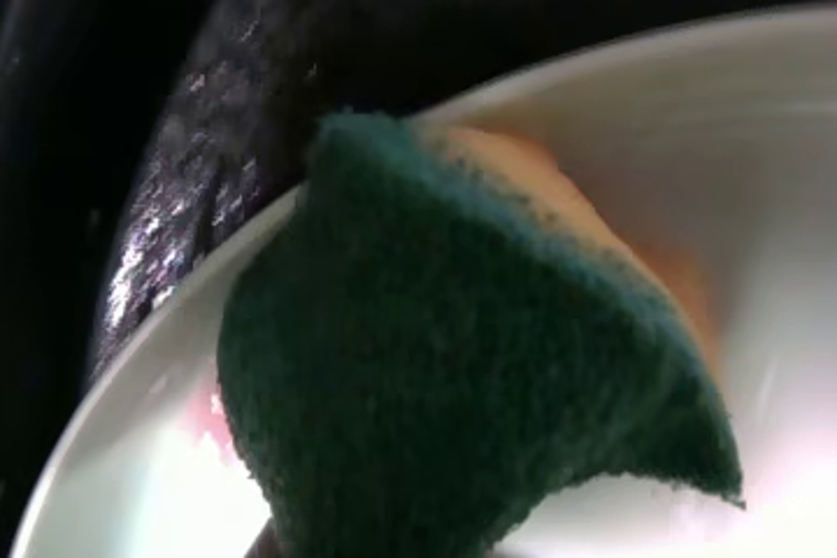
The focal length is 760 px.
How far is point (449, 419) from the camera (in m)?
0.07
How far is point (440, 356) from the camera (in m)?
0.07
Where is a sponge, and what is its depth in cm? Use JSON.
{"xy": [461, 361], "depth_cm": 7.2}
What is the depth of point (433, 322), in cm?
7.1
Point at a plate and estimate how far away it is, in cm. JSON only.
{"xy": [833, 142], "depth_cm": 8.2}
